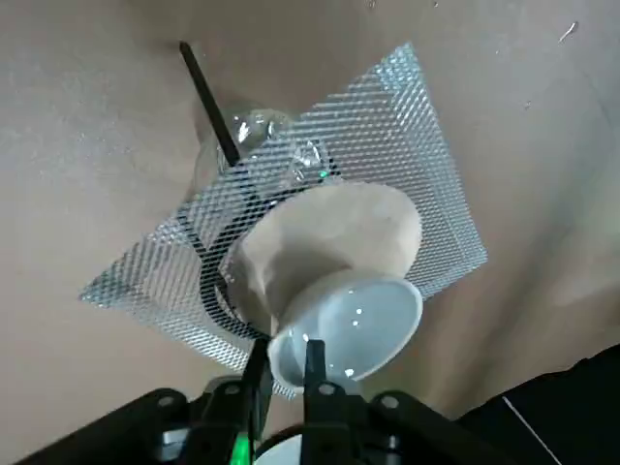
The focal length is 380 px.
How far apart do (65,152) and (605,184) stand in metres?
0.53

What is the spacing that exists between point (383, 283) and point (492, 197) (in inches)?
11.59

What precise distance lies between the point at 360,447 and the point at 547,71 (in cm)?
33.5

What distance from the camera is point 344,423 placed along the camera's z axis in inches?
3.44

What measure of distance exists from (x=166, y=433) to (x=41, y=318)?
0.23m

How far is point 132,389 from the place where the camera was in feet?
1.16

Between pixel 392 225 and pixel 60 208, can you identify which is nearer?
pixel 392 225

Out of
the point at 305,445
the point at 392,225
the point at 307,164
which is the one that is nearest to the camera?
the point at 305,445

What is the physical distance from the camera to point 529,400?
83.5 cm

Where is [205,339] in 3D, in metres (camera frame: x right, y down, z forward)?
(-0.043, 0.042, 0.154)

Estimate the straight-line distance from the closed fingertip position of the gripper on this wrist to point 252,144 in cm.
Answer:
11.6

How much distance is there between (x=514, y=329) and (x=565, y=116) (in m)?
0.39

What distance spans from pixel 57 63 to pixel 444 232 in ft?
0.67

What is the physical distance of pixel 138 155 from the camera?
0.23m

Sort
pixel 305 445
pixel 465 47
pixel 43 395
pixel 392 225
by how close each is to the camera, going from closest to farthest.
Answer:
1. pixel 305 445
2. pixel 392 225
3. pixel 465 47
4. pixel 43 395

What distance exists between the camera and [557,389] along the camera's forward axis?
2.786 ft

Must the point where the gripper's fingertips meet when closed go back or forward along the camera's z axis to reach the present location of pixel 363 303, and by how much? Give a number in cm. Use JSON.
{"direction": "back", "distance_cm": 1.9}

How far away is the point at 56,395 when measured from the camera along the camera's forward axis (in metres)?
0.32

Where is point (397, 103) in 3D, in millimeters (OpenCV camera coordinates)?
(26, -40, 112)

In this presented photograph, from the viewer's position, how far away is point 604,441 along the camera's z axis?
79.2 cm

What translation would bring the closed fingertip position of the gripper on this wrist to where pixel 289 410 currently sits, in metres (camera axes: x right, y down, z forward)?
(-0.021, 0.177, 0.337)

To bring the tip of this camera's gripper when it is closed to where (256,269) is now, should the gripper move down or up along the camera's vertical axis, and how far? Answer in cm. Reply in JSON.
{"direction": "up", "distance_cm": 3.9}

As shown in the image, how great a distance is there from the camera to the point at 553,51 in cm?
29.1

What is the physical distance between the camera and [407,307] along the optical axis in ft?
0.47

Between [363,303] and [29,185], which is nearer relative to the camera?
[363,303]

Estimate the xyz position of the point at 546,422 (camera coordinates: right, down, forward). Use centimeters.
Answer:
(51.5, 40.6, 81.6)
